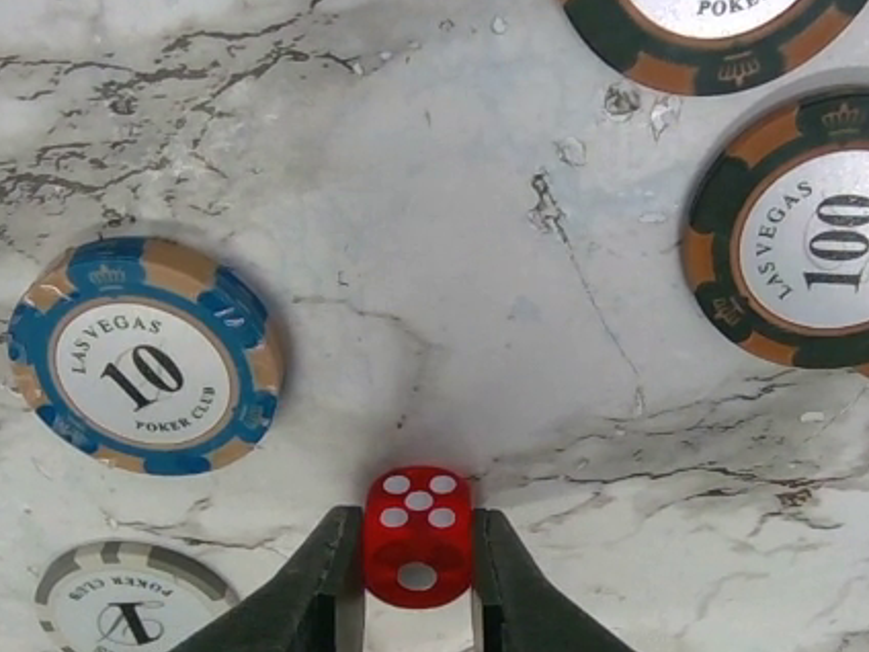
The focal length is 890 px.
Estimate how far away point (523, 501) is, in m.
0.16
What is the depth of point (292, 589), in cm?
10.5
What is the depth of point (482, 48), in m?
0.11
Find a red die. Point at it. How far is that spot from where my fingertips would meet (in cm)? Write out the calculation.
Where the fingertips would meet: at (424, 526), depth ≈ 14.9 cm
Red die: at (417, 536), depth ≈ 14.3 cm
Forward = object depth - fingertip depth = 14.3 - 14.9 = -0.6 cm
Right of the fingertips ≈ -0.1 cm
Down from the fingertips ≈ 0.1 cm
Distance = sqrt(forward^2 + right^2 + down^2) = sqrt((-0.6)^2 + (-0.1)^2 + 0.1^2) = 0.6 cm
